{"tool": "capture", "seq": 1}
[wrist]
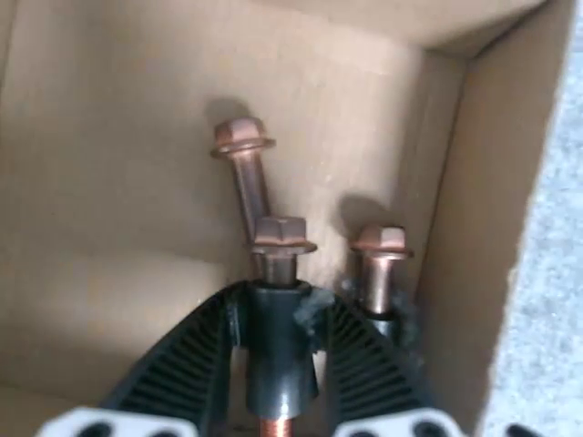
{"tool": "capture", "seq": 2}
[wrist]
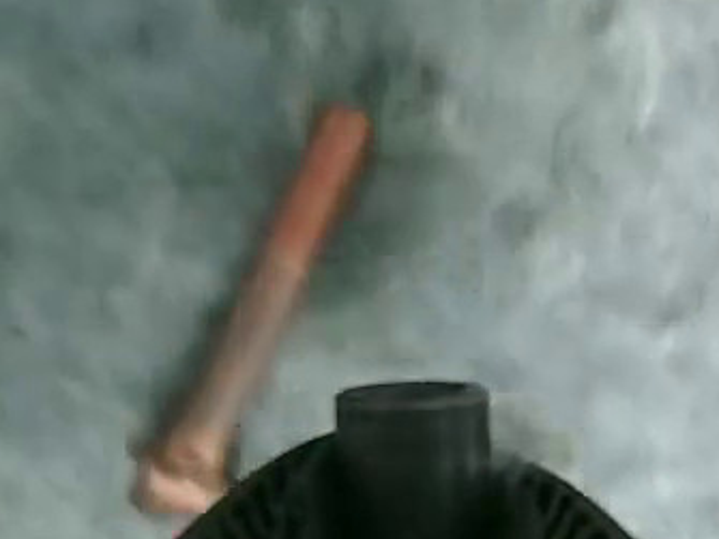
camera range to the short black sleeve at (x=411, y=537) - 4.2 inches.
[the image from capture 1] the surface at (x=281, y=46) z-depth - 5.0 inches.
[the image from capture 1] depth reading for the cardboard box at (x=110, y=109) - 5.0 inches.
